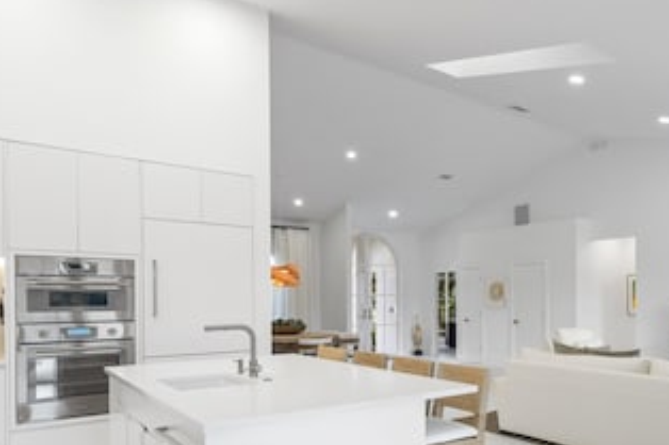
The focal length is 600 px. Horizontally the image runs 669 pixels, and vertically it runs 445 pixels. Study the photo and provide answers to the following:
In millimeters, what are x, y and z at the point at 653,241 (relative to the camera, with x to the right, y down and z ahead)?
(4348, 229, 7570)

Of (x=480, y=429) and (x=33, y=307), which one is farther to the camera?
(x=33, y=307)

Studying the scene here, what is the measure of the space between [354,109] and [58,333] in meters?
4.42

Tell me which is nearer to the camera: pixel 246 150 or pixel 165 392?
pixel 165 392

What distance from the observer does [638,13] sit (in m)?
3.57

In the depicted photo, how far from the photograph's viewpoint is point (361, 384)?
8.13ft

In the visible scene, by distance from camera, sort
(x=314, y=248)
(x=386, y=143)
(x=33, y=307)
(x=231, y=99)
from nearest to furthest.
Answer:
(x=33, y=307) < (x=231, y=99) < (x=386, y=143) < (x=314, y=248)

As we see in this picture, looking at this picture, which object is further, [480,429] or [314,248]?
[314,248]

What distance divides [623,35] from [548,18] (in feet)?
1.75

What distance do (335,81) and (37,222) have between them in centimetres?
368

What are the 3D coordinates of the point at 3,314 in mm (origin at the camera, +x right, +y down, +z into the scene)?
(-2024, 619, 4280)

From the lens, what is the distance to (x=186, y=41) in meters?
4.92

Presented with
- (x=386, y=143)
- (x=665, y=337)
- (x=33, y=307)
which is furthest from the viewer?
(x=386, y=143)

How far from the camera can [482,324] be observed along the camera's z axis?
33.0ft

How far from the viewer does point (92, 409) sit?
14.1ft

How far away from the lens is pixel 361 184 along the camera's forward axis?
9.78 m

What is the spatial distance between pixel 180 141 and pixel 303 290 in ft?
22.2

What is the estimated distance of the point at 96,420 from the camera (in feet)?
14.1

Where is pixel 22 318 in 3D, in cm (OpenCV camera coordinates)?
(-186, 63, 416)

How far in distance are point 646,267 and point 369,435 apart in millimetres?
6782

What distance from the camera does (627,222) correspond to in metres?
7.97

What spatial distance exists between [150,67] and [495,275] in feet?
22.0

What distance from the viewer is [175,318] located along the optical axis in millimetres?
4597
